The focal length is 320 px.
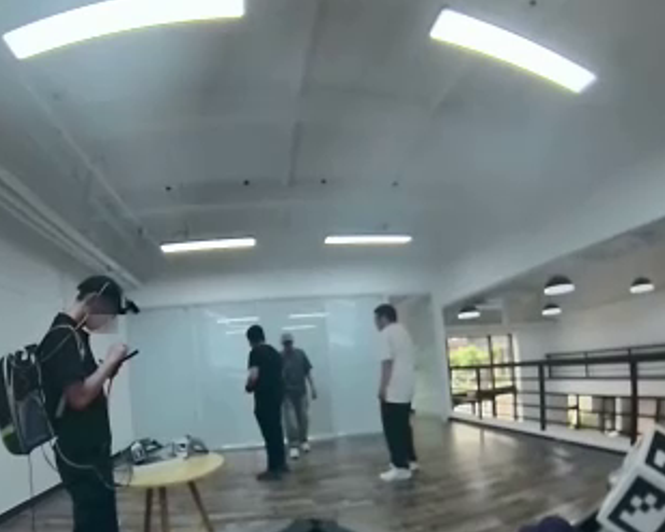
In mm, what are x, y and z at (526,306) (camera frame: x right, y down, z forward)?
(3071, 505, 4856)

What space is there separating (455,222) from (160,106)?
4.080 m

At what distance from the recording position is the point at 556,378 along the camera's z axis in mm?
3895

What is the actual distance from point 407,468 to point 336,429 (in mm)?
1814

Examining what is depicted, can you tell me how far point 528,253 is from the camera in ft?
11.836

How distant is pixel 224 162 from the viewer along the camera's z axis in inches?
138.18

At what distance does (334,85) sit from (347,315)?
2.967 meters

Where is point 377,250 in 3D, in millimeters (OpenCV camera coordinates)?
(694, -242, 5174)

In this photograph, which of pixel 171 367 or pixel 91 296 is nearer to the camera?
pixel 91 296

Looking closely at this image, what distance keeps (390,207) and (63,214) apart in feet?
12.949

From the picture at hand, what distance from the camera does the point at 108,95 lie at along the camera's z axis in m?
2.305

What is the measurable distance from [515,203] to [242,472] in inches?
171.48

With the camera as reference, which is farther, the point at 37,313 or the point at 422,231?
the point at 422,231

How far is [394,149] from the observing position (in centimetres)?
374.5

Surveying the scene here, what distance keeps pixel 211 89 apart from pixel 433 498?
142.98 inches

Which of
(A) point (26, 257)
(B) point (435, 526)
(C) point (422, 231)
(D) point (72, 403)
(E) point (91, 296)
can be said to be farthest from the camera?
(C) point (422, 231)

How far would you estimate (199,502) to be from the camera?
1229 mm

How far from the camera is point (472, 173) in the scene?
418.3 centimetres

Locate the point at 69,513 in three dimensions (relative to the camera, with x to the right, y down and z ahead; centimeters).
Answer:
(-215.3, 184.6, 162.9)

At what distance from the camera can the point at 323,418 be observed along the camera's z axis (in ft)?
13.533

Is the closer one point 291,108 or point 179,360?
point 291,108

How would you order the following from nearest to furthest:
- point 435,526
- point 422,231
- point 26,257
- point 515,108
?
1. point 435,526
2. point 26,257
3. point 515,108
4. point 422,231

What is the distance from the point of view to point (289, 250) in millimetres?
4841
